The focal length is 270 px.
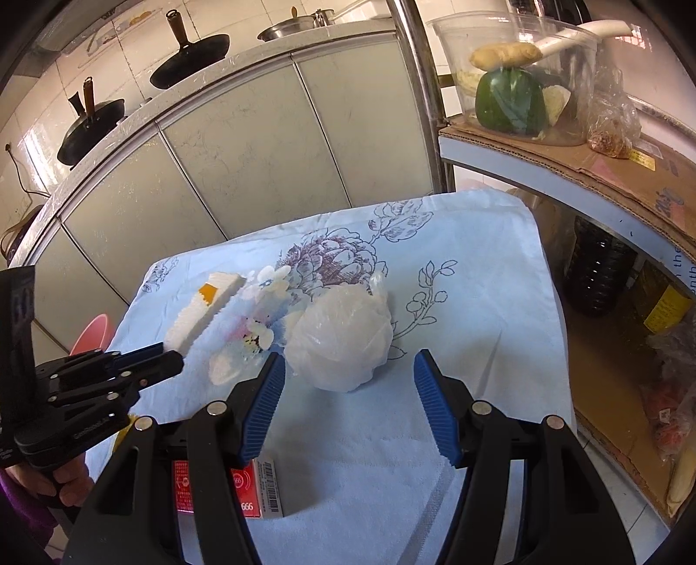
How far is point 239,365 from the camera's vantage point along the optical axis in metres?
0.19

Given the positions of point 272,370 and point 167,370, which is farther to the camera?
point 167,370

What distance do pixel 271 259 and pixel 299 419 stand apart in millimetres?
164

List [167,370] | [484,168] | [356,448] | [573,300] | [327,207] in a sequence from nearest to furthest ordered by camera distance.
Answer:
[356,448] → [167,370] → [484,168] → [573,300] → [327,207]

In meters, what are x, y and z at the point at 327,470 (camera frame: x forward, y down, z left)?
(0.123, 0.101, 0.012)

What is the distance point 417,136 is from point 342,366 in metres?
0.94

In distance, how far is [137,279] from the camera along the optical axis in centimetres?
61.1

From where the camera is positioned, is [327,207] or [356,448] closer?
[356,448]

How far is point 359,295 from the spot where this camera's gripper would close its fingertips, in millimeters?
35

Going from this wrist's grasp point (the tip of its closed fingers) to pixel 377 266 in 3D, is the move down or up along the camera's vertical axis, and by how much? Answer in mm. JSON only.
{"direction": "up", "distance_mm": 54}

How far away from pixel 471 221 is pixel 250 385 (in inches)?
7.31

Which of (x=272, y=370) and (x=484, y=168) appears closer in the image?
(x=272, y=370)

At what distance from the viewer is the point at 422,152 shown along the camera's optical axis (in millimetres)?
881

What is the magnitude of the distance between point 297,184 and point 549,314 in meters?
0.73

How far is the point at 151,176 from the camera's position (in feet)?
1.65

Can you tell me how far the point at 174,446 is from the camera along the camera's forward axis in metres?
0.06

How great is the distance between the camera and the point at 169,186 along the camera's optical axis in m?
0.55

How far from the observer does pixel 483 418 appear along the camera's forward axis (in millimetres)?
70

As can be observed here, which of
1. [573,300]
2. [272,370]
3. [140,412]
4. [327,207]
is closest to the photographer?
[272,370]

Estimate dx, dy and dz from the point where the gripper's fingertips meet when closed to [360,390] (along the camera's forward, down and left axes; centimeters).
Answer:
(2.3, 2.5, -0.6)

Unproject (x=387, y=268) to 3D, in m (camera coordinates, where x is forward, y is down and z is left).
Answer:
(0.208, -0.015, -0.030)

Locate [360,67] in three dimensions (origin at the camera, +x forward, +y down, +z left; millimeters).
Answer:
(601, -657, -36)

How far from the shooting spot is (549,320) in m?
0.13

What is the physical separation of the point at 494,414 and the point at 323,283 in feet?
0.57

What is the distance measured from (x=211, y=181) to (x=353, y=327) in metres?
0.67

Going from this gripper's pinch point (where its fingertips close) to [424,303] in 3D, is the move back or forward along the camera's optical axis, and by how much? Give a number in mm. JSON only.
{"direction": "forward", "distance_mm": 49}

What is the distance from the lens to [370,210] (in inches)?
9.81
